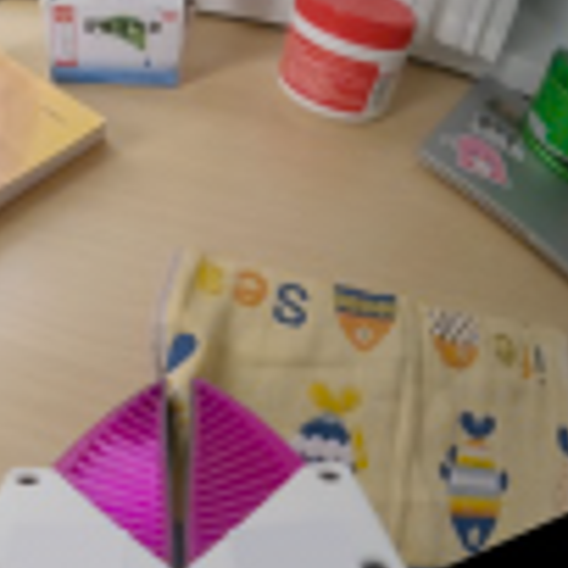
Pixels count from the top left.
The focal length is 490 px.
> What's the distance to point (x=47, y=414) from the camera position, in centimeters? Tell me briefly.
Estimated at 18.9 centimeters.
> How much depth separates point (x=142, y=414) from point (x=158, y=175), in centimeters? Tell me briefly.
16.4 centimeters, approximately.
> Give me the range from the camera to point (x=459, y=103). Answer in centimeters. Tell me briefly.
It's roughly 40.4 centimeters from the lens.
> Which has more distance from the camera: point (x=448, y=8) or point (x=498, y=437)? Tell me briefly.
The more distant is point (x=448, y=8).
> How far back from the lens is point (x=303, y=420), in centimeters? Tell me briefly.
Roughly 22.0 centimeters from the viewpoint.
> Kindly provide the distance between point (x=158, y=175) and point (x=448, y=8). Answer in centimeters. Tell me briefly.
Just about 30.4 centimeters.
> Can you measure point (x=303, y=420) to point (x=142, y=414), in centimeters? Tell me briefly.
Estimated: 10.9 centimeters.
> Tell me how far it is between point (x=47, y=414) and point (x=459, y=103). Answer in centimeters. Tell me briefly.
Straight line: 40.3 centimeters.
